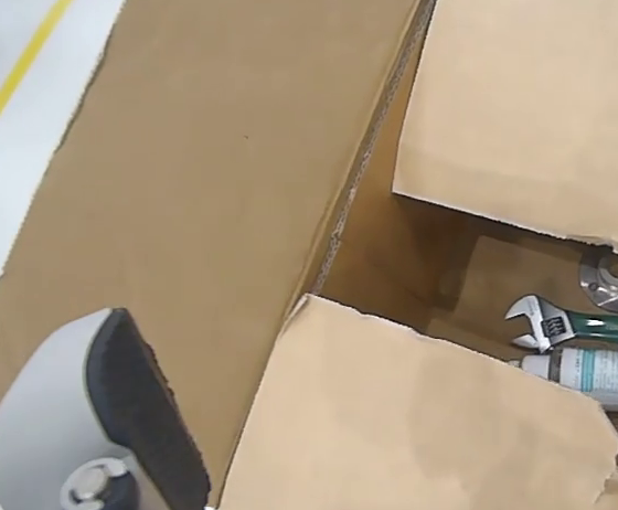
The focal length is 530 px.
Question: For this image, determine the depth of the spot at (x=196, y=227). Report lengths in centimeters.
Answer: 26.4

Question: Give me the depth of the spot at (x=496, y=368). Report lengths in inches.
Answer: 8.2

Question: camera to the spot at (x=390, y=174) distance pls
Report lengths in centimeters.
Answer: 30.4

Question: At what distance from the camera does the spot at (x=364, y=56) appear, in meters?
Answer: 0.290

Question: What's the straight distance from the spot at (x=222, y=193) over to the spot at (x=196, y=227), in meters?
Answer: 0.020

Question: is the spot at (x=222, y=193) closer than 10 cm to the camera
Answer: Nope.

